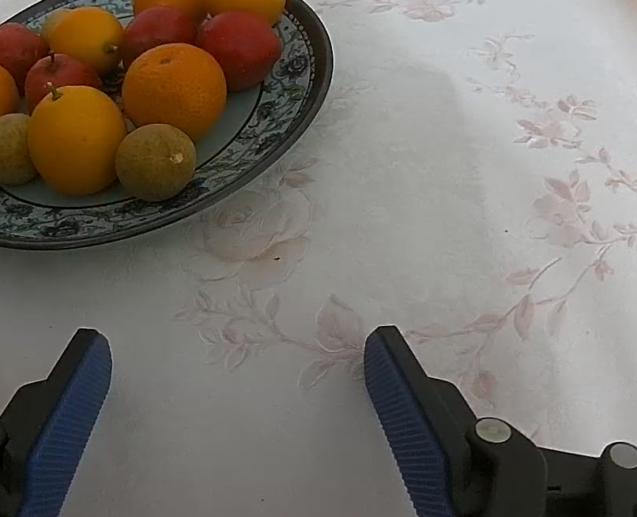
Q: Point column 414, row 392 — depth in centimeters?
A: approximately 9.4 cm
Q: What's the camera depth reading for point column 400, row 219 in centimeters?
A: approximately 15.3 cm
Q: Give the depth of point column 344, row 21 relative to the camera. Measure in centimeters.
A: approximately 21.5 cm
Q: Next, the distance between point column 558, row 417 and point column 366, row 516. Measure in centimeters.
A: approximately 6.0 cm
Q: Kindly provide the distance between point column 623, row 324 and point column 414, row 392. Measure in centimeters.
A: approximately 9.0 cm
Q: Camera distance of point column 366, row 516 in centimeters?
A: approximately 10.9 cm
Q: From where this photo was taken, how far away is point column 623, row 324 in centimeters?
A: approximately 13.5 cm
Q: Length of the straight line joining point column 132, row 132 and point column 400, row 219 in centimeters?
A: approximately 8.7 cm
